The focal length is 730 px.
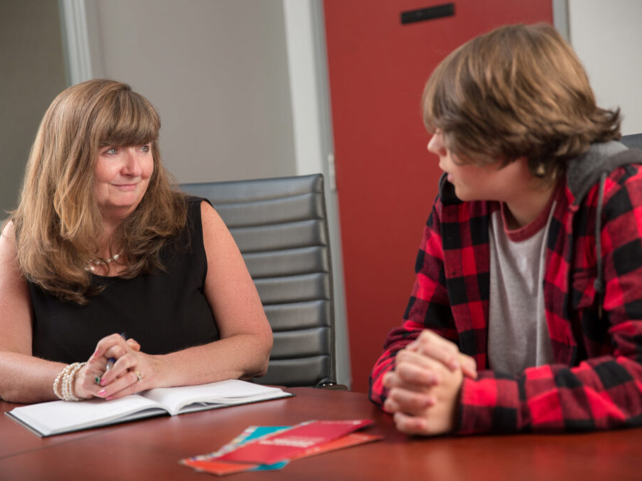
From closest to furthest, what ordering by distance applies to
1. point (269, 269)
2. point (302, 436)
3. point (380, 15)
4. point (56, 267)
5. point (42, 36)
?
point (302, 436), point (56, 267), point (269, 269), point (42, 36), point (380, 15)

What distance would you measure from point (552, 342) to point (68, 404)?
0.83 meters

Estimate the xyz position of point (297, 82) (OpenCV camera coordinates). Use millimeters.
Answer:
(-117, -792, 3650)

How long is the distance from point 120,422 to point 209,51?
2446mm

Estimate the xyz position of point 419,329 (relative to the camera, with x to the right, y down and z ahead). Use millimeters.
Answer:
(171, 155, 1261)

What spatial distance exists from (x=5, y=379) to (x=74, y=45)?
1696 mm

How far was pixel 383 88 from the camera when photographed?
336 centimetres

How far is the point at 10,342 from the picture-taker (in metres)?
1.52

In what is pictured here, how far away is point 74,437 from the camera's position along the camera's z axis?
1.10 metres

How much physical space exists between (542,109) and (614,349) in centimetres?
35

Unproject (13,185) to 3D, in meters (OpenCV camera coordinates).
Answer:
(-1.13, -0.20, 2.68)

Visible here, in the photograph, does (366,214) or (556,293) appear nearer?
(556,293)

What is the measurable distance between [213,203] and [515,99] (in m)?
1.20

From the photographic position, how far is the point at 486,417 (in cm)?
91

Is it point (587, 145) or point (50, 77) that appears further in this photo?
point (50, 77)

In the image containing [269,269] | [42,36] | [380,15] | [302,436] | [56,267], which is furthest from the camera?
[380,15]

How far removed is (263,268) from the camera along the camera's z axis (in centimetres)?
203

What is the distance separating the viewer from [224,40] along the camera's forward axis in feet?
11.1

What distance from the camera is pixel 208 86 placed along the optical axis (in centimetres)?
330

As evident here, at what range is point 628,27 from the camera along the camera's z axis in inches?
107

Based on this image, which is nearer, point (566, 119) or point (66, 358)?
point (566, 119)

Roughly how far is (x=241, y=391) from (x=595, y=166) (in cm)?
69

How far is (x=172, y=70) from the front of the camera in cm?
312
